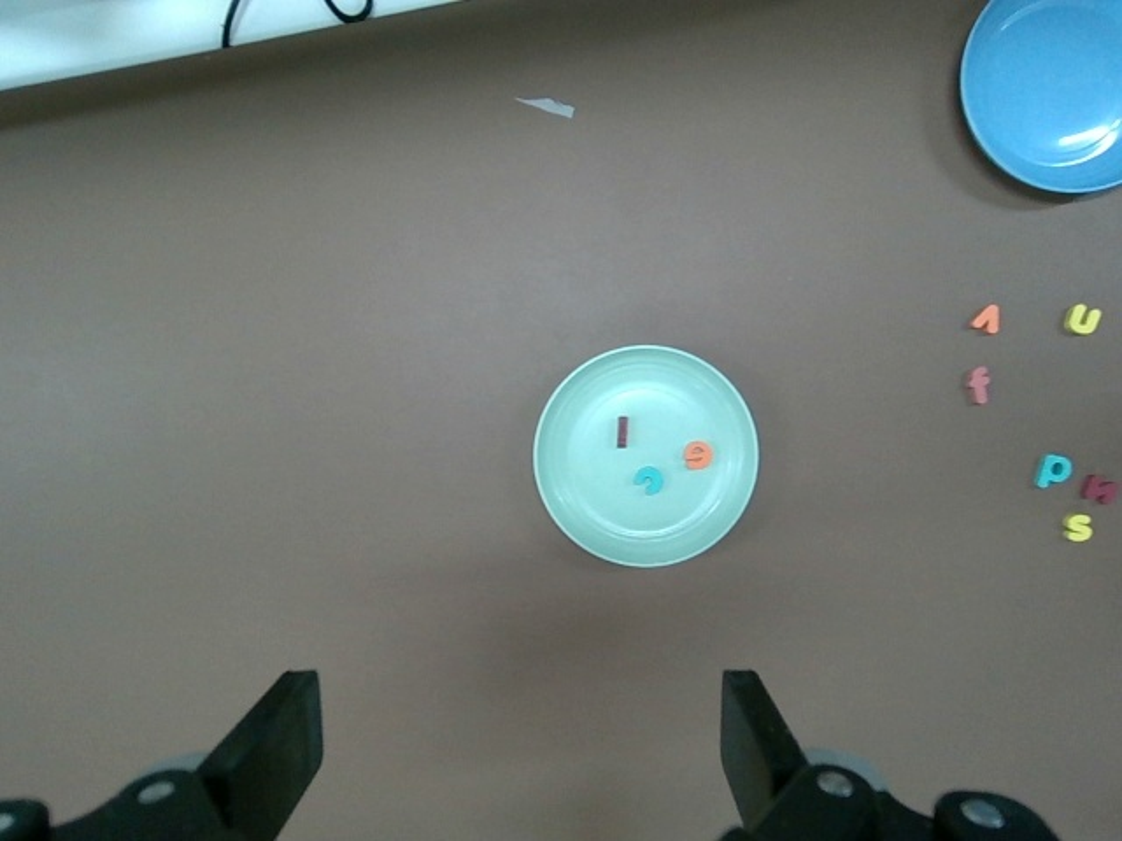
Could a parallel gripper set to 20 in close around the round pale mint-green plate located at (675, 402)? Reply YES or NO.
YES
